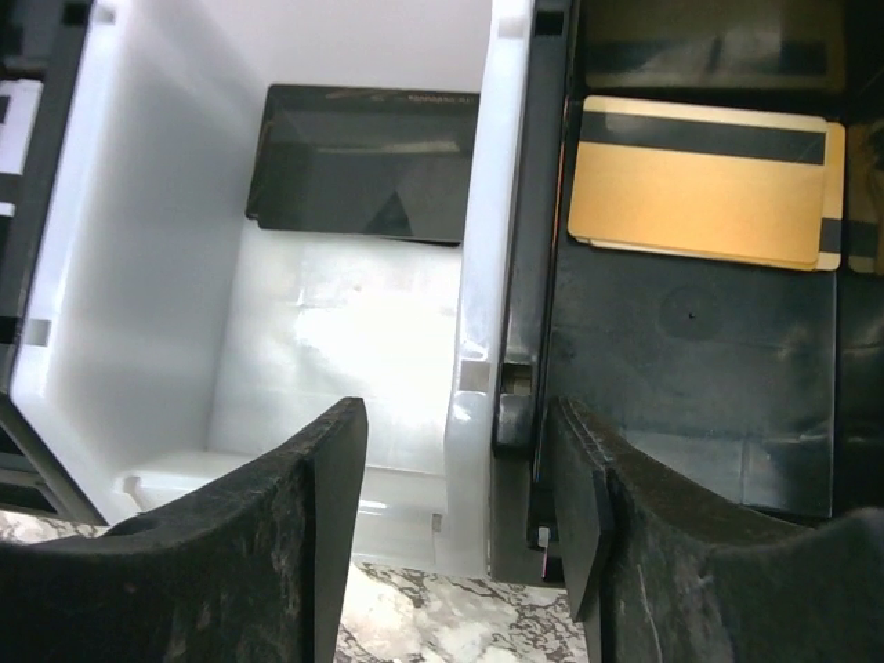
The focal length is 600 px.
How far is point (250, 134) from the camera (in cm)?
23.0
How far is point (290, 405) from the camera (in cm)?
21.9
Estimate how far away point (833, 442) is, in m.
0.197
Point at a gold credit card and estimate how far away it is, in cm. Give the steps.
Location: (706, 183)
Edge pixels: (575, 167), (842, 197)
Size in pixels = √((842 − 575)² + (197 − 167)²) = 269 px
True size ≈ 9.2 cm
Depth = focal length × true size / size in pixels = 600 × 9.2 / 269 = 20.5 cm
